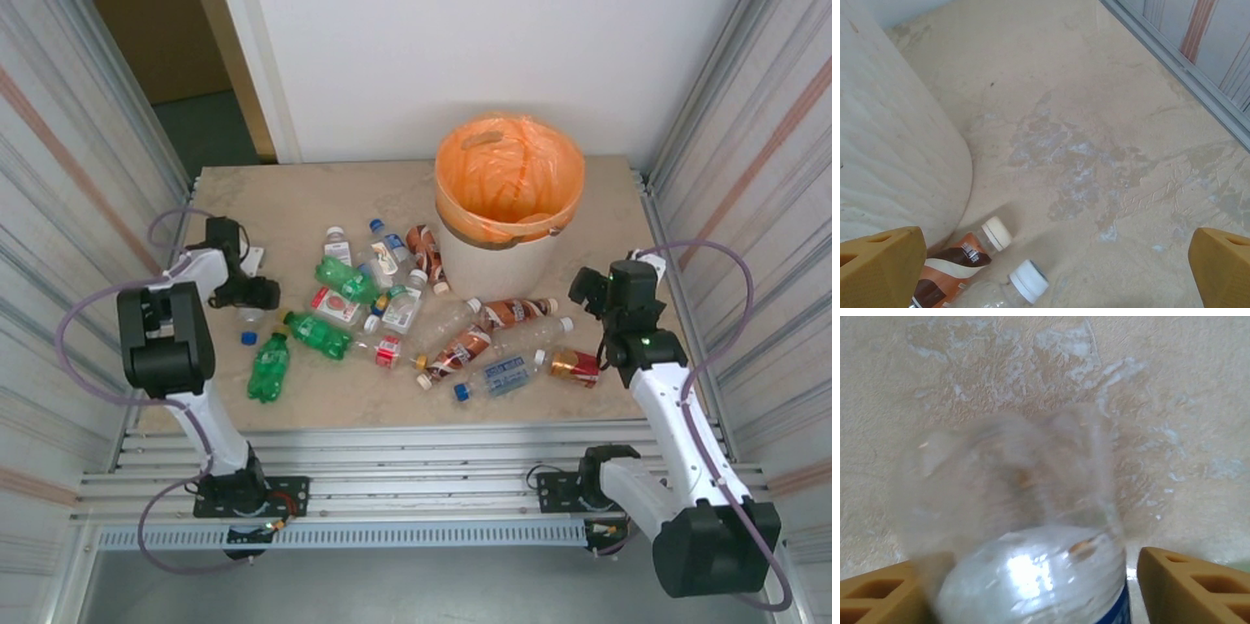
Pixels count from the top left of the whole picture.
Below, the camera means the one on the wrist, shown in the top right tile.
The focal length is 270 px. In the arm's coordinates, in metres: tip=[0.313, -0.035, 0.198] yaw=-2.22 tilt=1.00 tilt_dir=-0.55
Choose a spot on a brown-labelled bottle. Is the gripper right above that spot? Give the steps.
Brown-labelled bottle: pixel (958, 264)
Where the gripper would land: (1089, 276)
Offset right in the picture ≈ -0.113 m
Offset up in the picture ≈ 0.008 m
Picture right, in the arm's axes = (cos(yaw), sin(yaw)) = (cos(-2.22), sin(-2.22)) = (-0.605, -0.797)
Picture up, in the arm's axes = (-sin(yaw), cos(yaw)) = (0.797, -0.605)
Move = offset right · picture right + offset up · picture up = -0.113 · (-0.605, -0.797) + 0.008 · (0.797, -0.605) = (0.075, 0.085) m
Target = tip + move = (0.313, -0.035) + (0.075, 0.085) = (0.388, 0.050) m
Length of the move = √(0.075² + 0.085²) = 0.113 m
Lined up (within 0.02 m)? 0.113 ≥ 0.02, so no
